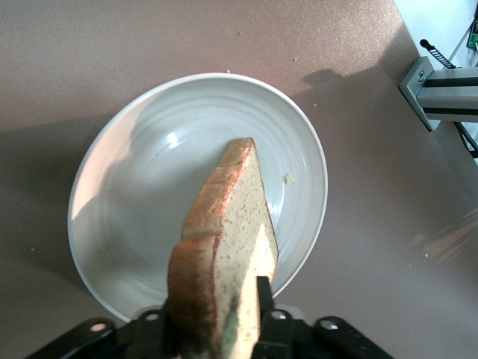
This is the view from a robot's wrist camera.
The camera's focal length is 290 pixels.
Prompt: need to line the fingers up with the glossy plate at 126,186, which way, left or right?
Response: Left

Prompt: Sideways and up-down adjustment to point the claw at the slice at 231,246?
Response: Right: 0.6 cm; up: 3.7 cm

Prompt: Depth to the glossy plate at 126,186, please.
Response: 19.4 cm

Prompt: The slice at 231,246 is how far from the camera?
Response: 13.0 cm

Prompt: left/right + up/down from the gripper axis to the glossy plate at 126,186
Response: Left: 6.7 cm; up: 5.7 cm

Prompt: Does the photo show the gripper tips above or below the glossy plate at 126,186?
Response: Below

